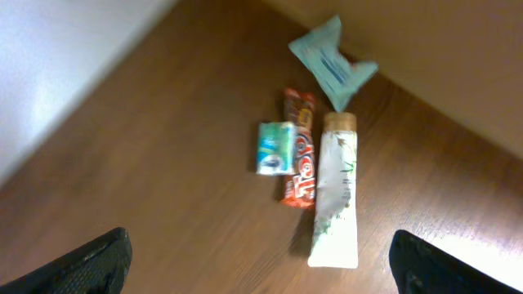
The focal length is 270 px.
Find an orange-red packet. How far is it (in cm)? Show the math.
Location: (300, 101)
Edge pixels: (298, 206), (301, 93)
Apparent span = √((301 − 298)² + (206 − 93)²) = 113 px
Real span ≈ 17.4 cm
Depth = focal length × real span / apparent span = 270 × 17.4 / 113 = 41.6 cm
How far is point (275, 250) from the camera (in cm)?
37.9
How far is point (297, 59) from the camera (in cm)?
45.2
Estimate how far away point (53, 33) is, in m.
0.351
